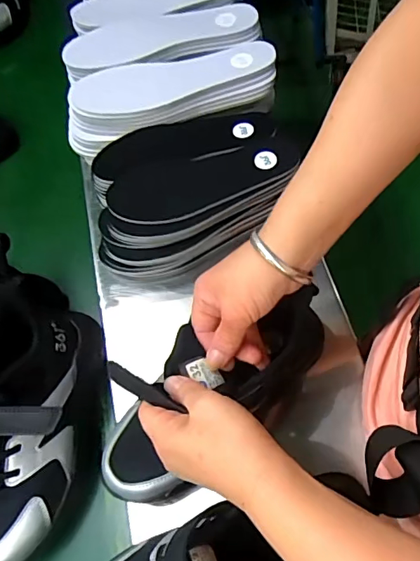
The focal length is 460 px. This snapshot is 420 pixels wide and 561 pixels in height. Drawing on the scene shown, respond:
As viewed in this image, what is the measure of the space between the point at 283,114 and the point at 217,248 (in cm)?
126.9

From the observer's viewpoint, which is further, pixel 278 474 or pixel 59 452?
pixel 59 452

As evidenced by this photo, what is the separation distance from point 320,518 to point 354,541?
0.021 m

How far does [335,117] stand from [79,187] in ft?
1.331

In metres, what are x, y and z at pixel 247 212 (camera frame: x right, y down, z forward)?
(0.043, -0.069, 0.481)

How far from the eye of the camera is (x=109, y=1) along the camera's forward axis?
2.211 feet

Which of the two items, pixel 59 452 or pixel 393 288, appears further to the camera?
pixel 393 288

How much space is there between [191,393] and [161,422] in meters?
0.026

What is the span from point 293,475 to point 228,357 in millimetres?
109

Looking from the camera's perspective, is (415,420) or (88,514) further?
(88,514)

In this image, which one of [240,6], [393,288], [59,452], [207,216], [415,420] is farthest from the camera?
[393,288]

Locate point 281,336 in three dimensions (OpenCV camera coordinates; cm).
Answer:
(7.0, 5.3, 42.3)

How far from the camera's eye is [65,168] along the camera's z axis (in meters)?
0.643

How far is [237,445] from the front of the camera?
0.264m

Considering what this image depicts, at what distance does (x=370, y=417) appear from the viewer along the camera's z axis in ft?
1.101

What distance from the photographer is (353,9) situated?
5.159 feet

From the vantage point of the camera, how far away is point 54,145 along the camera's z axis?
2.189ft

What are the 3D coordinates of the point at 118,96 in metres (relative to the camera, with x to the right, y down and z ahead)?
(-0.094, -0.206, 0.562)

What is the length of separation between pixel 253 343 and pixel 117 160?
26.0 cm

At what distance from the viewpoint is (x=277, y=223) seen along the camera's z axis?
0.309 m

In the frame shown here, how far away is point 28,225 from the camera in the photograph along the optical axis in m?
0.628

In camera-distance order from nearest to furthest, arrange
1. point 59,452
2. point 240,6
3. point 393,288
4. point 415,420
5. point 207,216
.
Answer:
point 415,420 < point 59,452 < point 207,216 < point 240,6 < point 393,288

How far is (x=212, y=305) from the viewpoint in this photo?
0.346 metres
